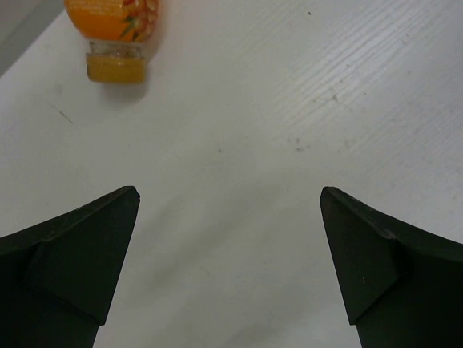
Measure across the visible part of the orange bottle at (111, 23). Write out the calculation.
Actual size ≈ 5.1 cm
Edges: (73, 23), (155, 23)
Size in pixels = 155 - 73 = 82 px
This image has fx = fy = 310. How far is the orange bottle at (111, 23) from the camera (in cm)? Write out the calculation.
Distance = focal length × actual size / size in pixels = 310 × 5.1 / 82 = 19.3 cm
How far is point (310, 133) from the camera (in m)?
0.228
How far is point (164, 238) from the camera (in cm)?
24.8
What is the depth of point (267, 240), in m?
0.236
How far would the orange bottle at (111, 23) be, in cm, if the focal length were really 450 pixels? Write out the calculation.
Distance = focal length × actual size / size in pixels = 450 × 5.1 / 82 = 28.0 cm
